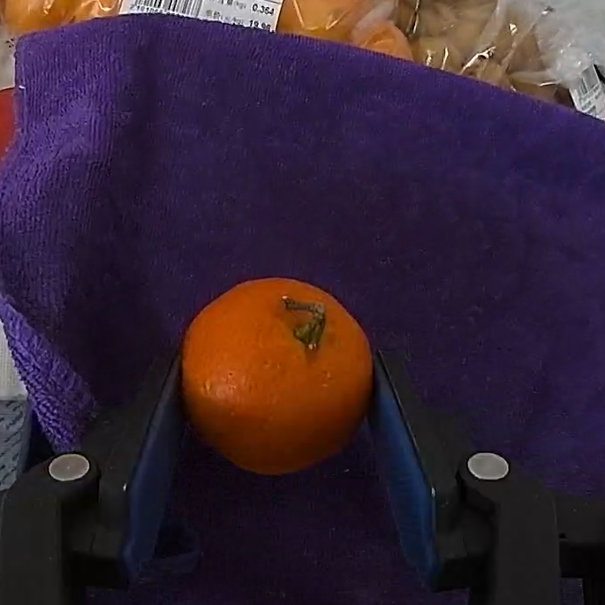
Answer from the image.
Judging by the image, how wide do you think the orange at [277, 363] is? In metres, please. about 0.037 metres
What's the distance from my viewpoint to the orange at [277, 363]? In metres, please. about 0.099 metres
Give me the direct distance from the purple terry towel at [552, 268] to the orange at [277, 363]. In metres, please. about 0.130 metres
